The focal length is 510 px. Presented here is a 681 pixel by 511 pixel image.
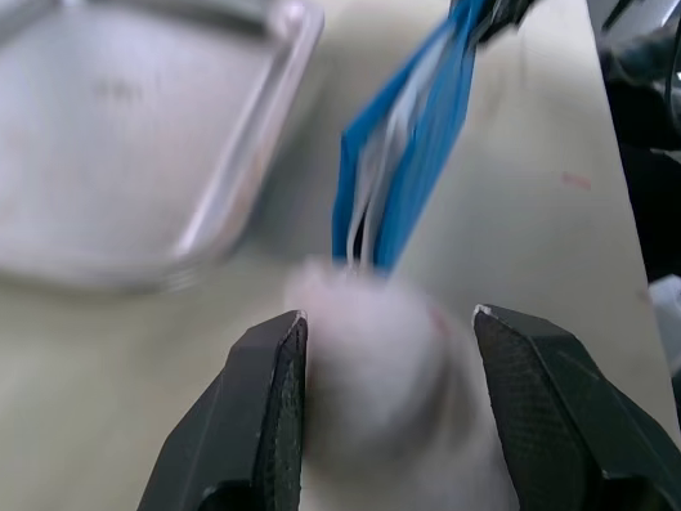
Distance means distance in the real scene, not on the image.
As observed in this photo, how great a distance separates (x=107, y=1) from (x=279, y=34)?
12.7 centimetres

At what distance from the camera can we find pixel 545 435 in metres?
0.067

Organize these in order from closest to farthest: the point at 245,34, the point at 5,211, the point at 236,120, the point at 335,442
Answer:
the point at 335,442
the point at 5,211
the point at 236,120
the point at 245,34

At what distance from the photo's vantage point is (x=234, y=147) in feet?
0.871

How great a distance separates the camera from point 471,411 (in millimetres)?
86

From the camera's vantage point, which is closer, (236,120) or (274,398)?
(274,398)

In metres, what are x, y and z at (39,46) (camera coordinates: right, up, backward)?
(-0.184, 0.127, -0.312)

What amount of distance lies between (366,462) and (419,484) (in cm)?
1.0

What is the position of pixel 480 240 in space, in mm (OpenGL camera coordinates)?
(72, 8, -259)

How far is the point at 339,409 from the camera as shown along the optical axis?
0.083 meters

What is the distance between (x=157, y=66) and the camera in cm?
32.1

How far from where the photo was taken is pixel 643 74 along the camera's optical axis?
97.3 cm

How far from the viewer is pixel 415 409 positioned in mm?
85

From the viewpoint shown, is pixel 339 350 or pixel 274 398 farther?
pixel 339 350

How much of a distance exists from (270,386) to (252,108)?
0.832 feet

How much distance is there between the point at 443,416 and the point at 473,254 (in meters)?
0.174

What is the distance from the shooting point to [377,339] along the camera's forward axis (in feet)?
0.303

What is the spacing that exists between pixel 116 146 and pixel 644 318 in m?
0.280

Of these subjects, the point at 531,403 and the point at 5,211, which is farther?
the point at 5,211

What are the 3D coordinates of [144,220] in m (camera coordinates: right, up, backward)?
(-0.088, 0.015, -0.228)

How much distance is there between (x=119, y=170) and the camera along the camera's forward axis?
9.81 inches

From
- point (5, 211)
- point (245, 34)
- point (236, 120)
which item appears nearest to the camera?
point (5, 211)

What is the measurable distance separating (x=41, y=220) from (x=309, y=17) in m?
0.234
